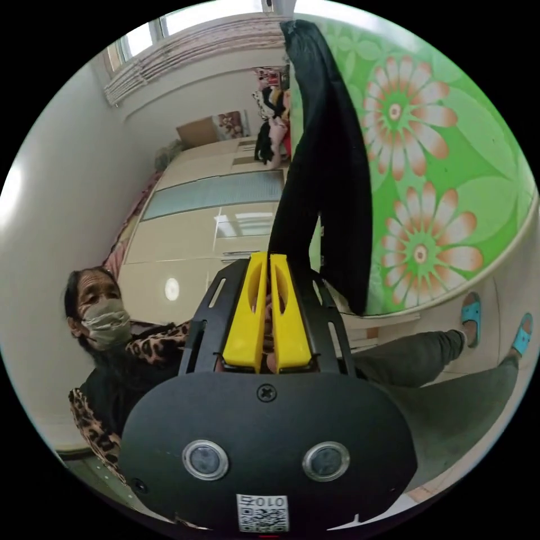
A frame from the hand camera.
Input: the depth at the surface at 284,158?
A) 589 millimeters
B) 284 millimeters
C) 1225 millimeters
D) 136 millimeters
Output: C)
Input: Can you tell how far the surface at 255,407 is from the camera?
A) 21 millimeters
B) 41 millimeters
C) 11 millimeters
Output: B)
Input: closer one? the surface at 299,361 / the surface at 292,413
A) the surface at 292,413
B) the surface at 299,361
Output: A)
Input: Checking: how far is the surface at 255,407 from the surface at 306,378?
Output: 20 millimeters
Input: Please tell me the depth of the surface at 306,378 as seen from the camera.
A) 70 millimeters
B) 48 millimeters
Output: B)
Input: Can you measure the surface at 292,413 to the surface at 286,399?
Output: 5 millimeters
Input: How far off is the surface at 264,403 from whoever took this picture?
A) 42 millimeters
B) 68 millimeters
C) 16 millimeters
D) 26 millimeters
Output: A)
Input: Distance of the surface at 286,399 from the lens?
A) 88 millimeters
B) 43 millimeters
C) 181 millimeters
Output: B)
